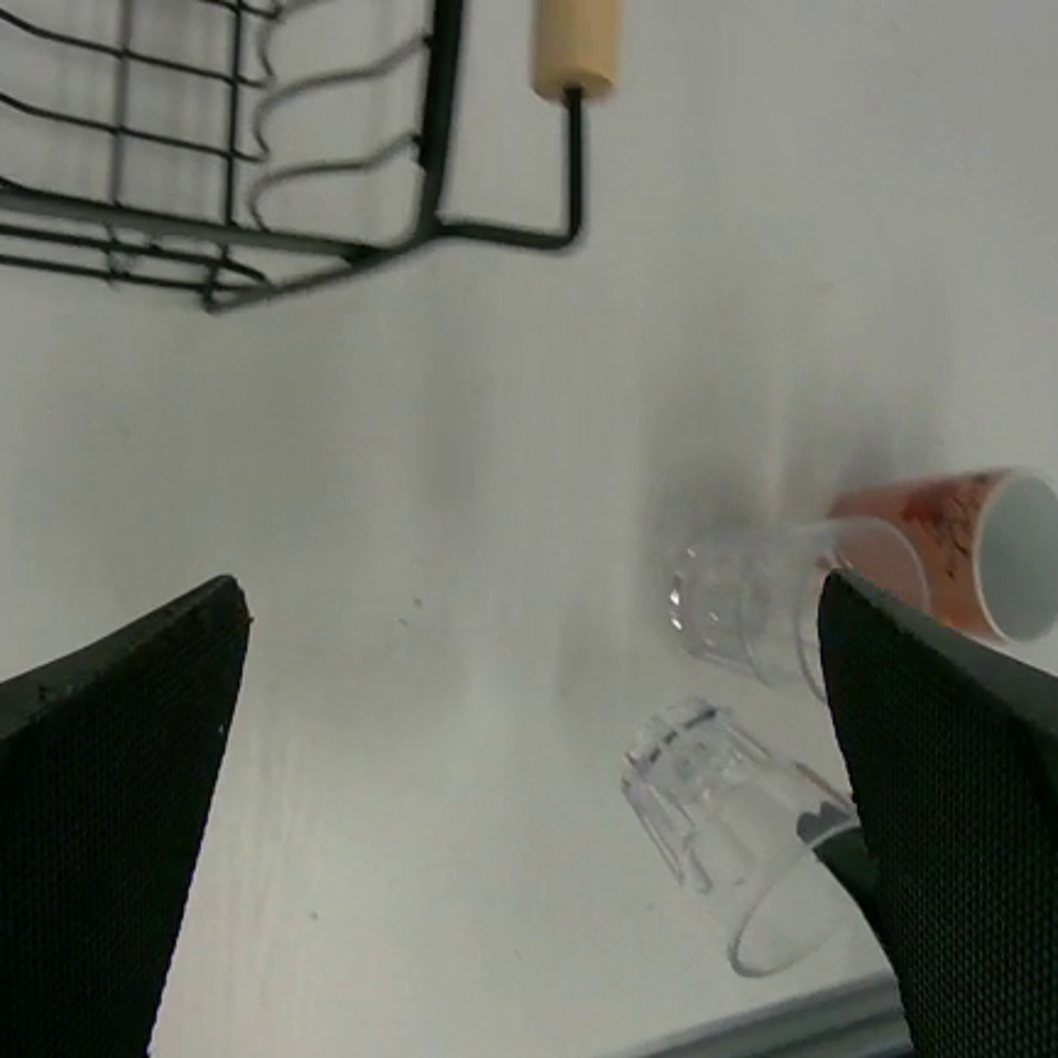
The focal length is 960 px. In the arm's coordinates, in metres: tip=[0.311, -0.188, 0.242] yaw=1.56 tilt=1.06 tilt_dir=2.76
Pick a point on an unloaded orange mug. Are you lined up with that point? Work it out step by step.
Unloaded orange mug: pixel (975, 554)
Spot straight below the gripper: (183, 564)
Gap right in the image: about 0.307 m
Gap up in the image: about 0.001 m
Image right, in the arm's axes = (cos(yaw), sin(yaw)) = (cos(1.56), sin(1.56)) = (0.011, 1.000)
Image up, in the arm's axes = (-sin(yaw), cos(yaw)) = (-1.000, 0.011)
Move = gap right * image right + gap up * image up = 0.307 * (0.011, 1.000) + 0.001 * (-1.000, 0.011) = (0.002, 0.307) m
Goal = tip + move = (0.311, -0.188) + (0.002, 0.307) = (0.313, 0.119) m
Length of the move = sqrt(0.002^2 + 0.307^2) = 0.307 m
Lined up (within 0.02 m)? 0.307 >= 0.02, so no
